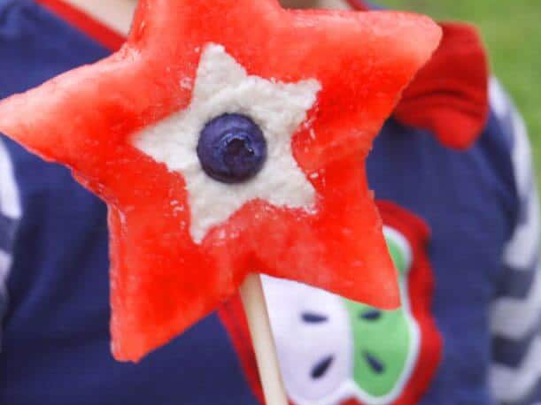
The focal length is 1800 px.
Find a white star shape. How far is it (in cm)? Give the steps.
Pixel: (253, 104)
Edge pixels: (193, 239), (262, 78)
Apparent span = sqrt((262 - 193)^2 + (239 - 78)^2) = 175 px
Physical span: about 3.9 cm
Depth = focal length * physical span / apparent span = 1800 * 3.9 / 175 = 40.1 cm
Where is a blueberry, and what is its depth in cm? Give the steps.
Pixel: (232, 149)
Edge pixels: (199, 141), (266, 156)
Apparent span = sqrt((266 - 199)^2 + (156 - 141)^2) = 69 px
Physical span: about 1.5 cm
Depth = focal length * physical span / apparent span = 1800 * 1.5 / 69 = 39.1 cm
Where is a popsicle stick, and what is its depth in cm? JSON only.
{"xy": [273, 388], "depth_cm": 40.7}
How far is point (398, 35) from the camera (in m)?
0.407
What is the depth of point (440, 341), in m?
0.551
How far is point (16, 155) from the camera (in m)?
0.486
